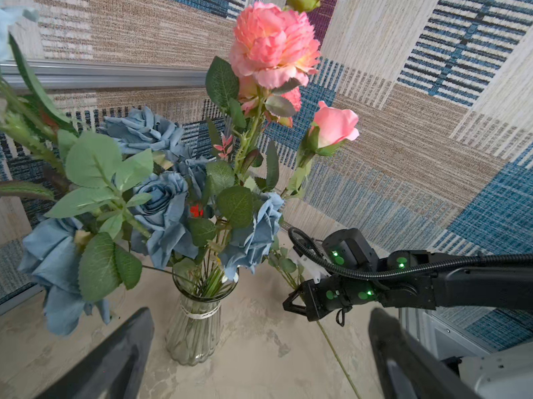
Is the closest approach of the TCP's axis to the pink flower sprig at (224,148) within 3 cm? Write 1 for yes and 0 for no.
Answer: 0
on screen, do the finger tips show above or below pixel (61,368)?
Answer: In the camera image, the finger tips are above pixel (61,368).
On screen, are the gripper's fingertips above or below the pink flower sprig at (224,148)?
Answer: In the photo, the gripper's fingertips are below the pink flower sprig at (224,148).
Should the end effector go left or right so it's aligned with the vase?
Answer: Pretty sure it's left.
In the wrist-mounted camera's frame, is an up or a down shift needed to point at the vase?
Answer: Down, in the image.
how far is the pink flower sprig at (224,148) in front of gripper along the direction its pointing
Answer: About 18.3 cm.
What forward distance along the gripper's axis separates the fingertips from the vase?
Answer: I'd say 16.7 cm.
